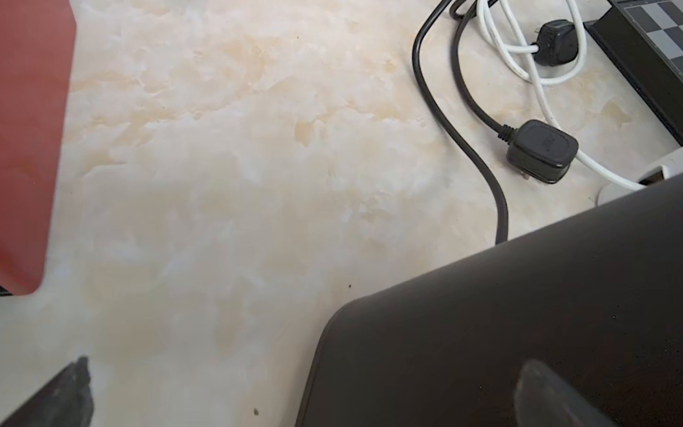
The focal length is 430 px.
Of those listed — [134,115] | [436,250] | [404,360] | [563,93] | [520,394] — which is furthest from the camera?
[563,93]

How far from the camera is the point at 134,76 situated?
0.915 ft

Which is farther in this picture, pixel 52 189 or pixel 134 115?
pixel 134 115

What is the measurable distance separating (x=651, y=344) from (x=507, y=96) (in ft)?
1.155

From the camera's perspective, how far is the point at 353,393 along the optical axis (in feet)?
0.652

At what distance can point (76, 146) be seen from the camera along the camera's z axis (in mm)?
249

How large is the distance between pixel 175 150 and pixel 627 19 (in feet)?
1.645

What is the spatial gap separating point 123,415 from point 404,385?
0.139 m

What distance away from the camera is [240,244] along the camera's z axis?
0.870 feet

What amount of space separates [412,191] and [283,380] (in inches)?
5.98

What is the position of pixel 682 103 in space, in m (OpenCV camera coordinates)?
(0.351, -0.110, 0.468)

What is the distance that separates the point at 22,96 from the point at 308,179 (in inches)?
6.72

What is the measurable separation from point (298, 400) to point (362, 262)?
3.37 inches

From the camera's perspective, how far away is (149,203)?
254mm

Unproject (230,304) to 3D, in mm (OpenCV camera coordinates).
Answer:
(-64, 46, 252)

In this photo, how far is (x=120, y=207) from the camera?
24.7cm

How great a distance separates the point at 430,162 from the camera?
0.345 metres

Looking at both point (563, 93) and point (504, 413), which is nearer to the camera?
point (504, 413)

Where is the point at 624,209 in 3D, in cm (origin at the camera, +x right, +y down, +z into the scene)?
(6.9, -0.2, 11.4)

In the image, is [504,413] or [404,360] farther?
[404,360]

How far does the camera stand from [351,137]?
1.071ft

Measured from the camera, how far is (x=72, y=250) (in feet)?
0.756

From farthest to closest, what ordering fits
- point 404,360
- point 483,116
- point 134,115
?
1. point 483,116
2. point 134,115
3. point 404,360
